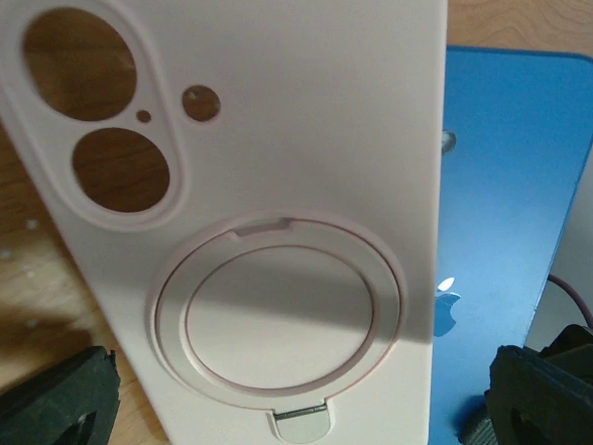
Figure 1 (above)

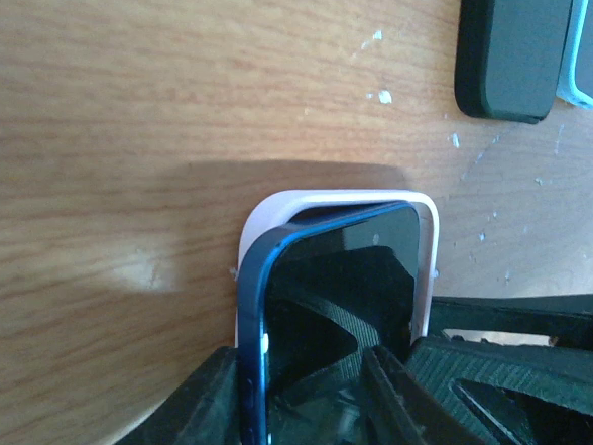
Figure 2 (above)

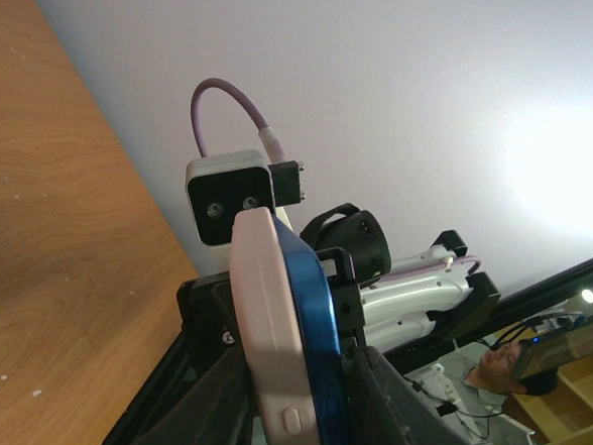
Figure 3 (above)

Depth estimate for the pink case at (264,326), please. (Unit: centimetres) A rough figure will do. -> 8 cm.
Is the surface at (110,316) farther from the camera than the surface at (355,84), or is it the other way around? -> The surface at (355,84).
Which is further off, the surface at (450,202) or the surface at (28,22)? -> The surface at (450,202).
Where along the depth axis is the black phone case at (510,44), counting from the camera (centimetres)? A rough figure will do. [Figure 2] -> 15 cm.
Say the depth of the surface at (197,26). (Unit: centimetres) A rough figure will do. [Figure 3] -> 73 cm.
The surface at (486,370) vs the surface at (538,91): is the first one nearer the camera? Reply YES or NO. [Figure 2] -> YES.
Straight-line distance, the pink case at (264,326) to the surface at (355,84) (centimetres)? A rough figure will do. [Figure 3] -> 72 cm.
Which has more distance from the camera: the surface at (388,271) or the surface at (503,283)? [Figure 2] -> The surface at (503,283).
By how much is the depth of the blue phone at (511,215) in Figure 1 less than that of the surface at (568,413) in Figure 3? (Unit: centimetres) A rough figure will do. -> 346 cm.
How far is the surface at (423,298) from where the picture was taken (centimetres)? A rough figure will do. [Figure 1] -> 9 cm.
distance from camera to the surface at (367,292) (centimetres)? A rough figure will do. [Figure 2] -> 11 cm.
